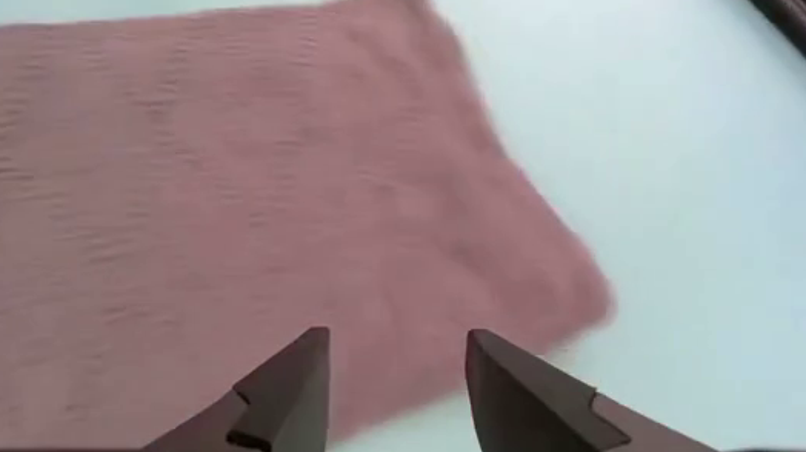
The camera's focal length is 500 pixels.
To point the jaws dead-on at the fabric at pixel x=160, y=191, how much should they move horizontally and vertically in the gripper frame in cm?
left 10.8 cm / up 0.1 cm
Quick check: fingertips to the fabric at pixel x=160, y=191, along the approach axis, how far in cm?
roughly 15.7 cm
